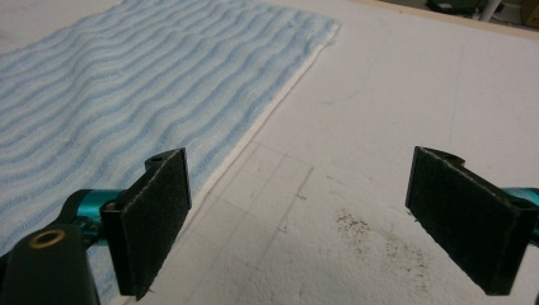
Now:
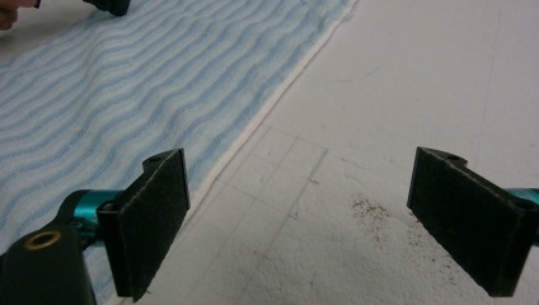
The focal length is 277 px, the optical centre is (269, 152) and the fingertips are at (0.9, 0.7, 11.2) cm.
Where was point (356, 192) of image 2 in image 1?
[340, 208]
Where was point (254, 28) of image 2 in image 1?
[244, 47]
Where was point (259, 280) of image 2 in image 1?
[252, 290]
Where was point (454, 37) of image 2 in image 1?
[424, 67]
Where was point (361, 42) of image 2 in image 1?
[343, 67]
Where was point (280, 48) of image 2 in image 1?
[268, 68]
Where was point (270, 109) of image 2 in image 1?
[259, 127]
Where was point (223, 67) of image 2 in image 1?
[213, 84]
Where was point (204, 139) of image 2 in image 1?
[196, 154]
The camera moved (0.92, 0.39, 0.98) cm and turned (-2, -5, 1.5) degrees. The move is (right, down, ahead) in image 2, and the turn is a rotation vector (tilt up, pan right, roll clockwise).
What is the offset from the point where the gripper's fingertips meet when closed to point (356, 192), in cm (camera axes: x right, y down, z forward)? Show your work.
Match in image 1: (340, 208)
Lens distortion: small
With the camera's turn undone = (340, 208) rotated by (2, 5, -1.5) degrees = (367, 197)
Disparity in x = 367 - 356 = 11 px
Pixels from centre = 367 - 269 = 98 px
Depth = (focal length · move right - pixels from centre · move ahead) / disparity = (277 · 0.92 - 98 · 0.98) / 11 = (254.84 - 96.04) / 11 = 158.8 / 11 = 14.4 cm
Right of the camera = (x - centre x) · depth / focal length = (356 - 269) · 14.4 / 277 = 4.5 cm
Down from the camera = (y - centre y) · depth / focal length = (192 - 152) · 14.4 / 277 = 2.1 cm
Offset = (right, down, depth) - fingertips = (4.5, 2.1, 14.4) - (0.9, 0.7, 11.2) = (3.6, 1.4, 3.2) cm
Between the fingers? no
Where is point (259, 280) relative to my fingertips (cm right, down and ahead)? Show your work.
Match in image 1: (252, 290)
Lens distortion: small
With the camera's turn undone = (252, 290) rotated by (2, 5, -1.5) degrees = (280, 278)
Disparity in x = 280 - 259 = 21 px
Pixels from centre = 280 - 269 = 11 px
Depth = (focal length · move right - pixels from centre · move ahead) / disparity = (277 · 0.92 - 11 · 0.98) / 21 = (254.84 - 10.78) / 21 = 244.06 / 21 = 11.6 cm
Right of the camera = (x - centre x) · depth / focal length = (259 - 269) · 11.6 / 277 = -0.4 cm
Down from the camera = (y - centre y) · depth / focal length = (280 - 152) · 11.6 / 277 = 5.4 cm
Offset = (right, down, depth) - fingertips = (-0.4, 5.4, 11.6) - (0.9, 0.7, 11.2) = (-1.3, 4.7, 0.4) cm
Between the fingers? no
